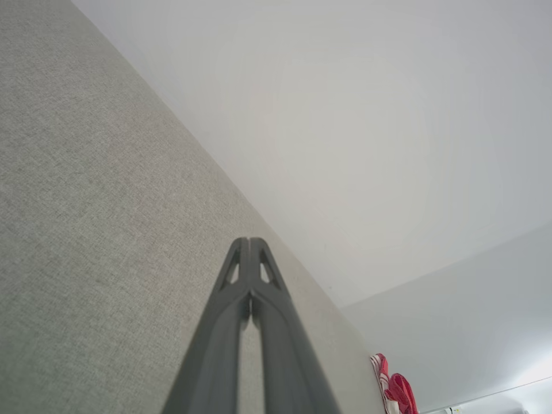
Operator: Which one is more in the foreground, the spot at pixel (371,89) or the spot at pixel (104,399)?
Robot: the spot at pixel (104,399)
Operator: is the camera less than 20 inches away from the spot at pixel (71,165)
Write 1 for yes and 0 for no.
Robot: 1
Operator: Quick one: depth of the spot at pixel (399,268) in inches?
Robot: 31.1 inches
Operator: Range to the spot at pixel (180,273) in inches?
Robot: 9.9 inches
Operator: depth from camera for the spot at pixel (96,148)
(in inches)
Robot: 9.6 inches
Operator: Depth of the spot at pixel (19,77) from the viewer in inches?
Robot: 8.3 inches
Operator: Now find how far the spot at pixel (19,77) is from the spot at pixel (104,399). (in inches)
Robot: 10.0 inches
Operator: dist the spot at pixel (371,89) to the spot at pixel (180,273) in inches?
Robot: 18.6 inches
